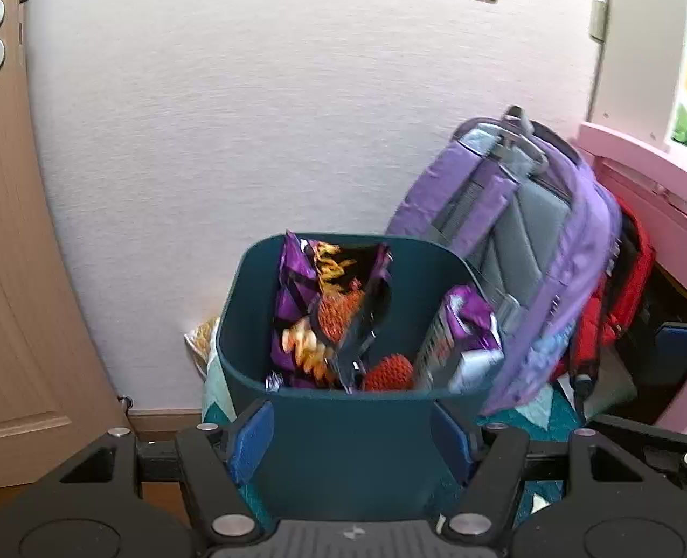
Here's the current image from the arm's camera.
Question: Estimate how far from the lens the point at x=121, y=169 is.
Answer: 56.4 cm.

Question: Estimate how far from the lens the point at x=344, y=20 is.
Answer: 51.1 cm.

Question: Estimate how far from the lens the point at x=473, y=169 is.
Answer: 50.9 cm.

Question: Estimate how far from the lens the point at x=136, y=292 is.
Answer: 68.7 cm.

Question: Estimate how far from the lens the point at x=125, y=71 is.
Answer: 48.3 cm.

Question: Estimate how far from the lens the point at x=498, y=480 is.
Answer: 6.9 cm.

